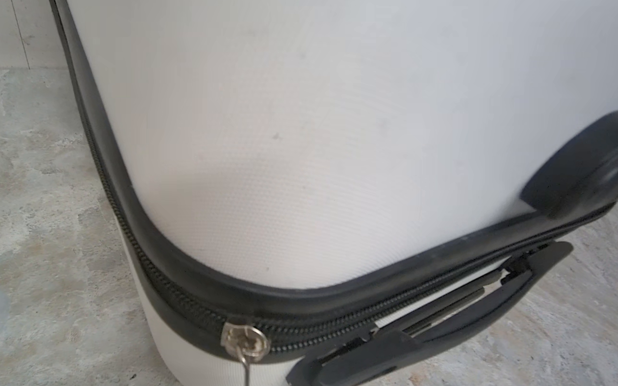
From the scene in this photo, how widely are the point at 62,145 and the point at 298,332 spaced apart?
0.30 metres

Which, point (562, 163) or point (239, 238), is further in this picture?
point (562, 163)

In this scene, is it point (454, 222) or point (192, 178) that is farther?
point (454, 222)

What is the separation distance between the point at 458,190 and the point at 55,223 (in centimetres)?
25.6

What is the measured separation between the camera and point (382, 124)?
0.07 m

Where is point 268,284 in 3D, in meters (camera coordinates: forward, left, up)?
(0.076, 0.010, -0.021)

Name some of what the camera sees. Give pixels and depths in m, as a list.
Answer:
- silver slider [245, 338]: 0.078 m

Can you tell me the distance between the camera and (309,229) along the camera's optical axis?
71 mm

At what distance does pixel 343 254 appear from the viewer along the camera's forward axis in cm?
7.9

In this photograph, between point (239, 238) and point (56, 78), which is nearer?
point (239, 238)

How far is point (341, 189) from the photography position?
7.0 centimetres

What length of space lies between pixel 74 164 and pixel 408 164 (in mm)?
294

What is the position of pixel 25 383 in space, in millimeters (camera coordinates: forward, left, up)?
(134, 150, -95)

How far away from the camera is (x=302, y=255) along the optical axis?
7.4 cm

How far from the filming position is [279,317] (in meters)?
0.08

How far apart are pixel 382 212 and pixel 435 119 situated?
2.0 cm

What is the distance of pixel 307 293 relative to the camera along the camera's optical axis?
8.0cm

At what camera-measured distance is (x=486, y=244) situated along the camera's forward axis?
111 millimetres
